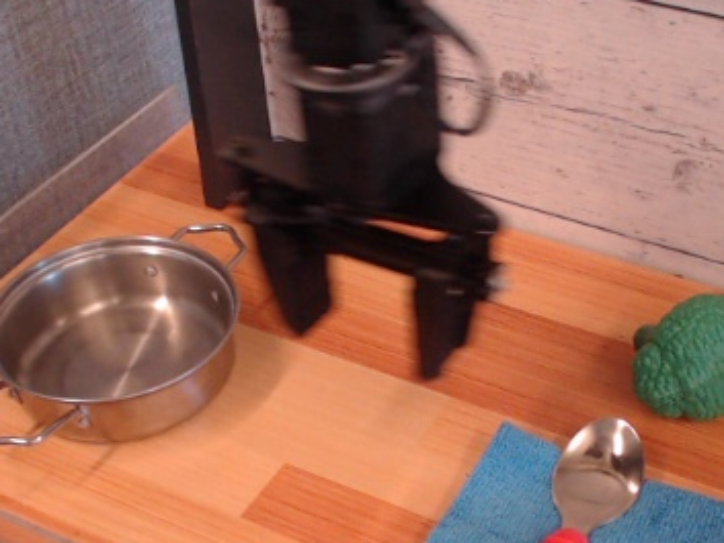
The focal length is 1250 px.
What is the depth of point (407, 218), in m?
0.394
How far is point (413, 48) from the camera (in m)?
0.377
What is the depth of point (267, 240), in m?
0.427
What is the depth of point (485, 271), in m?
0.399
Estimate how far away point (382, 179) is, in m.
0.391
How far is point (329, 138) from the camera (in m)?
0.387
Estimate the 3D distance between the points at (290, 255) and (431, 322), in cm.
6.0
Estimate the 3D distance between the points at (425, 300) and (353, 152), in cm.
5.3
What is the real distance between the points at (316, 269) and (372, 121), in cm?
8.8
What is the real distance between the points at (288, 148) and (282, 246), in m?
0.033
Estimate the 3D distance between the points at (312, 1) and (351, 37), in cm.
1.5
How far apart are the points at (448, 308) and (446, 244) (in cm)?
2.1
